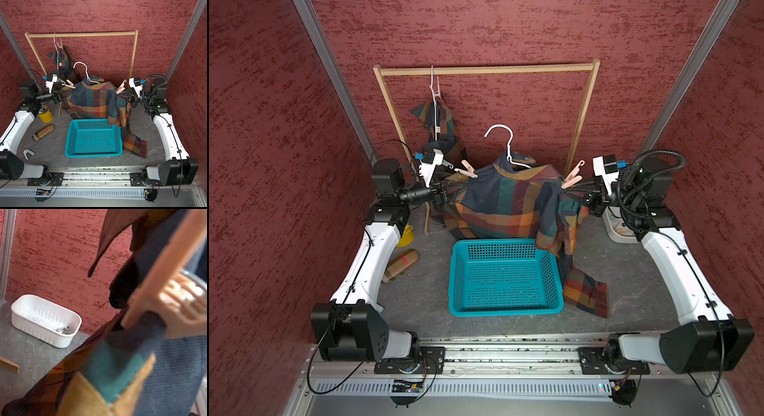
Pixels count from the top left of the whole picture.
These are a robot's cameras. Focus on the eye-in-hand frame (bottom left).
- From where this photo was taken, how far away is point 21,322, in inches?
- About 29.1 inches.
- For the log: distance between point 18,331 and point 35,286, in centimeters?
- About 22.0 centimeters.
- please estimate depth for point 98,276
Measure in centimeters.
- About 85.4 centimeters.
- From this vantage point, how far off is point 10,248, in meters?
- About 0.829 meters.
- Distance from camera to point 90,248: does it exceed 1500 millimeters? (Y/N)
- N.
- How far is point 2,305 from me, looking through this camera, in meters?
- About 0.844 meters.
